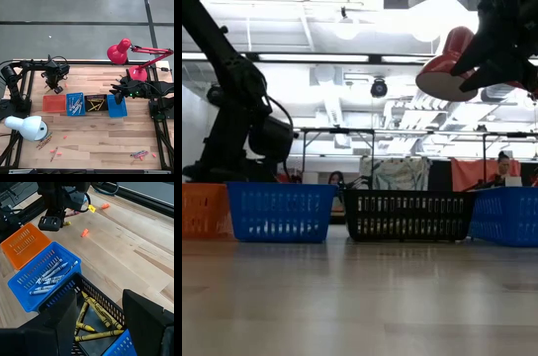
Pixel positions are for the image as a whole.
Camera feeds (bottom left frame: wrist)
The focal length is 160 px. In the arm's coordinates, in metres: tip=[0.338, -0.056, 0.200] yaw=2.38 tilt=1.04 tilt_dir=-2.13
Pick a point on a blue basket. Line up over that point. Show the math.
Blue basket: at (26, 295)
Where the gripper would land: (133, 349)
Gap right in the picture ≈ -0.232 m
Gap up in the picture ≈ 0.129 m
Picture right, in the arm's axes = (cos(yaw), sin(yaw)) = (cos(2.38), sin(2.38)) = (-0.724, 0.690)
Picture up, in the arm's axes = (-sin(yaw), cos(yaw)) = (-0.690, -0.724)
Move = gap right × picture right + gap up × picture up = -0.232 × (-0.724, 0.690) + 0.129 × (-0.690, -0.724) = (0.079, -0.253) m
Target = tip + move = (0.338, -0.056) + (0.079, -0.253) = (0.417, -0.309) m
Distance to move = √(0.079² + (-0.253)²) = 0.265 m
Lined up before moving (within 0.02 m)? 0.265 ≥ 0.02, so no
